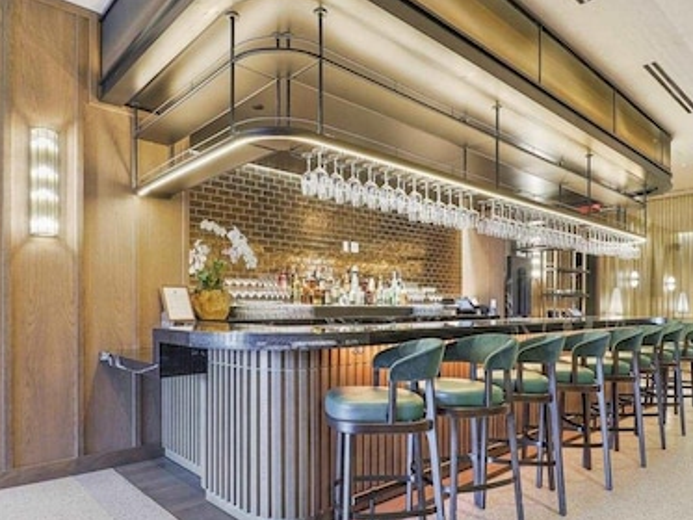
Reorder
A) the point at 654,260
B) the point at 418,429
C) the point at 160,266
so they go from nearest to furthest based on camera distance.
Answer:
the point at 418,429
the point at 160,266
the point at 654,260

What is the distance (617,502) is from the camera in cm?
319

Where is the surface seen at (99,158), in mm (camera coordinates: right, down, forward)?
(-2077, -834, 4328)

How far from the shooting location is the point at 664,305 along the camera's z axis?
10.3 metres

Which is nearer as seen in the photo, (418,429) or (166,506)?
(418,429)

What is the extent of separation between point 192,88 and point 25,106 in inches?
50.6

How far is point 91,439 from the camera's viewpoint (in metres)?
3.97

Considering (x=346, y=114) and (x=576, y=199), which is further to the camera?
(x=576, y=199)

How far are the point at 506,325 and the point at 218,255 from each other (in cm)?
293

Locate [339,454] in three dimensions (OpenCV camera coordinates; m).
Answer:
(-0.04, 1.13, 2.86)

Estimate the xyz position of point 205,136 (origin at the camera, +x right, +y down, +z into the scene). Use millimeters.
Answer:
(-1410, -1209, 5174)

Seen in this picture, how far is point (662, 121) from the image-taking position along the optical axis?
6.65 m

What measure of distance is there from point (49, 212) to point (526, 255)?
27.3ft

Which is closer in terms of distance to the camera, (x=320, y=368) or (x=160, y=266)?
(x=320, y=368)

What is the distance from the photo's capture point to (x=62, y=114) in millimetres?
4123

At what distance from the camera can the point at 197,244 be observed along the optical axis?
500cm

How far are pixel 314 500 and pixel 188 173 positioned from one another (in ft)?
8.24

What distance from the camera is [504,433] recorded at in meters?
4.19

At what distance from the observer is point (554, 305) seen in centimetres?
1092

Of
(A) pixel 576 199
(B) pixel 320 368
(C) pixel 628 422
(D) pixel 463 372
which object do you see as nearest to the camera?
(B) pixel 320 368

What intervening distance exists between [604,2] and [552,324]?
2568mm

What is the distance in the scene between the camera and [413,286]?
7616 millimetres

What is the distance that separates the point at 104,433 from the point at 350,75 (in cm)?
341
